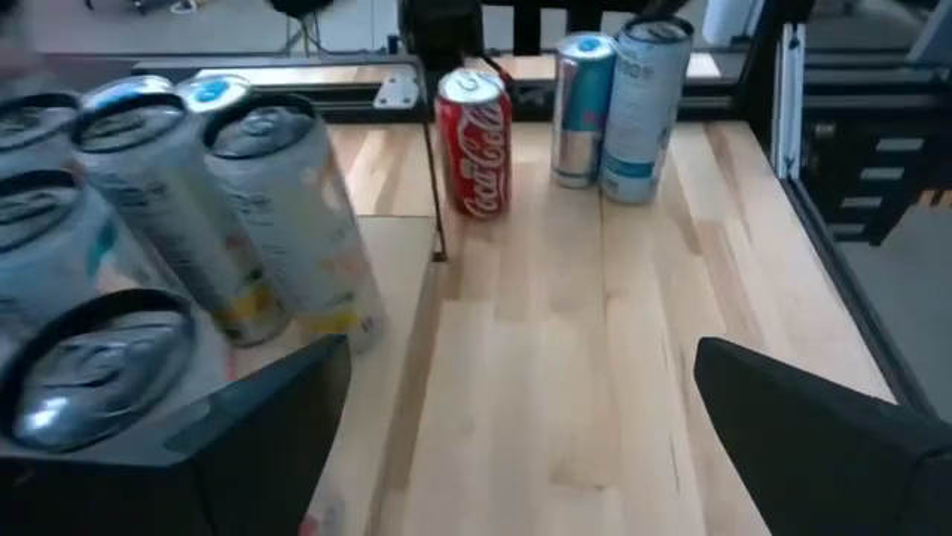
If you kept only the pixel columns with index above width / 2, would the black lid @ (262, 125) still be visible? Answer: No.
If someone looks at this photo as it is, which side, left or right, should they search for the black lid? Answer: Left.
